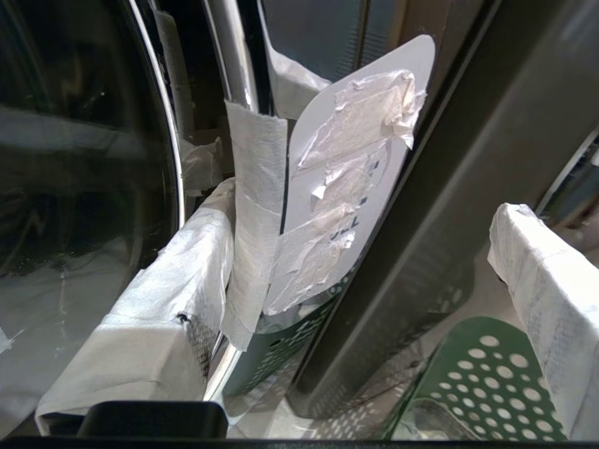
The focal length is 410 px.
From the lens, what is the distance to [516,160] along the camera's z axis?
226mm

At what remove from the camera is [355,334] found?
348mm

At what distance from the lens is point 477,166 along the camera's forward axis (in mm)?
226

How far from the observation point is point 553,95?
19.6 cm

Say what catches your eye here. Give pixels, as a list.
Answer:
- taped white sticker [345, 186]

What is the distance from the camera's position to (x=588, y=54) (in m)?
0.181

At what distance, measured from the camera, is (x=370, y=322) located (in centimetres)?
33.4

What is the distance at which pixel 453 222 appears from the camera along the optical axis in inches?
10.31

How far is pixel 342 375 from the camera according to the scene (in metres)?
0.406
